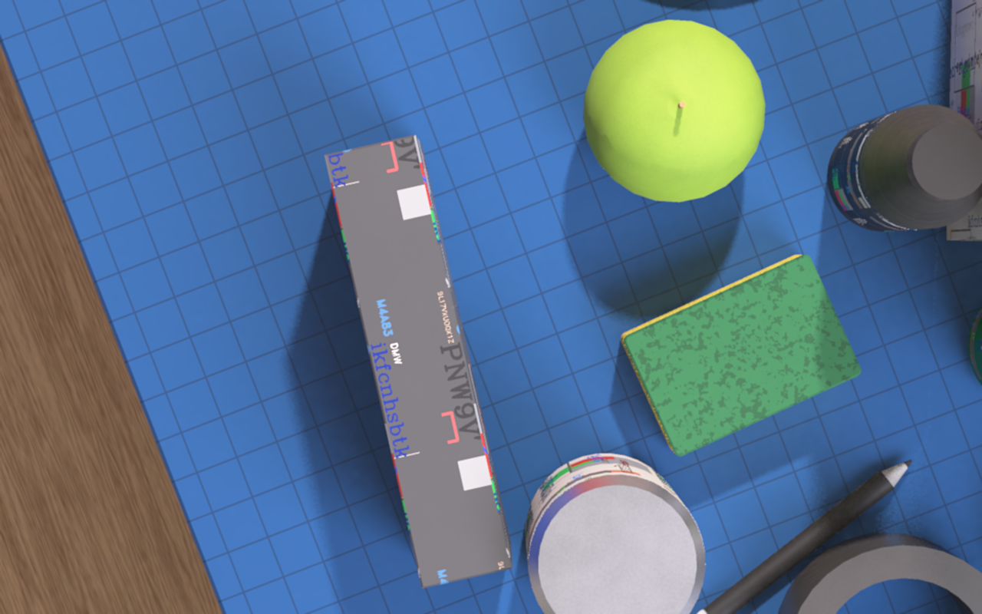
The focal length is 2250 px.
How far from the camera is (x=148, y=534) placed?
1.826 meters

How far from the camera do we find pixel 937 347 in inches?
41.19

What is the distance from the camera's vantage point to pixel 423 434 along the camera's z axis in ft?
3.143

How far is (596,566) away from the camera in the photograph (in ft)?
3.079

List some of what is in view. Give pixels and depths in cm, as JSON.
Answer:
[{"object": "can", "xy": [612, 541], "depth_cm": 93.8}, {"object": "bottle", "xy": [907, 170], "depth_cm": 90.1}]

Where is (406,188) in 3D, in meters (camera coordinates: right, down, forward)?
(-0.036, -0.050, 0.956)

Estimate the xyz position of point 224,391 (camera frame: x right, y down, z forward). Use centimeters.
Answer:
(-12.4, 3.9, 104.7)

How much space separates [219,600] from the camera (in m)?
1.051

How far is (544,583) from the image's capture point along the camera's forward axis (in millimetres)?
939

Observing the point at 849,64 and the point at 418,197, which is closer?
the point at 418,197

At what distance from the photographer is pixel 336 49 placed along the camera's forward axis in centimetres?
104.4

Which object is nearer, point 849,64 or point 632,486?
point 632,486

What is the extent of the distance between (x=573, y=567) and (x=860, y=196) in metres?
0.201

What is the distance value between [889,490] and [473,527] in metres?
0.207

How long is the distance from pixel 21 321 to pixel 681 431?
0.932 m

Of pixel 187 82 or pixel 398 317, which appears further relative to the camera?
pixel 187 82

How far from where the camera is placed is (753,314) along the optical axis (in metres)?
1.015

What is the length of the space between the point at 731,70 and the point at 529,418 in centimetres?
19.0
